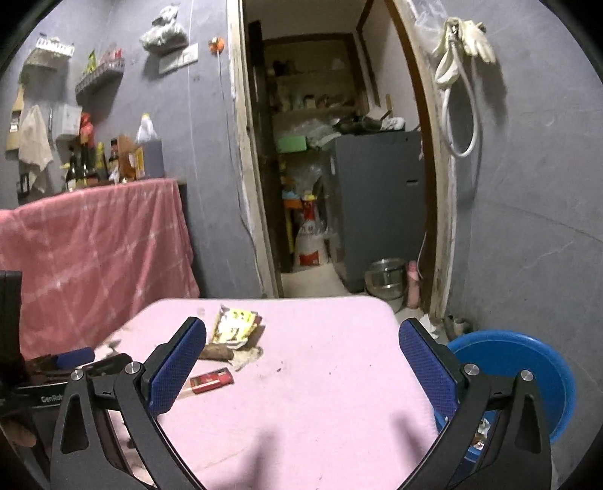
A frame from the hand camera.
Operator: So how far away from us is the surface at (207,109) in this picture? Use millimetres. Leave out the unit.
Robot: 644
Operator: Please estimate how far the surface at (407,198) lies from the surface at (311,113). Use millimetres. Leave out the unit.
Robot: 1214
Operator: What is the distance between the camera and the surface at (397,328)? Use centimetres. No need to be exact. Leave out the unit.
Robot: 27
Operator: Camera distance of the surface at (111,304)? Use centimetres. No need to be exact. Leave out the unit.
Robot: 34
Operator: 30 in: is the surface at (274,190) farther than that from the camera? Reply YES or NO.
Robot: YES
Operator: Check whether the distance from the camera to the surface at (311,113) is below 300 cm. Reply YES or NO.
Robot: YES
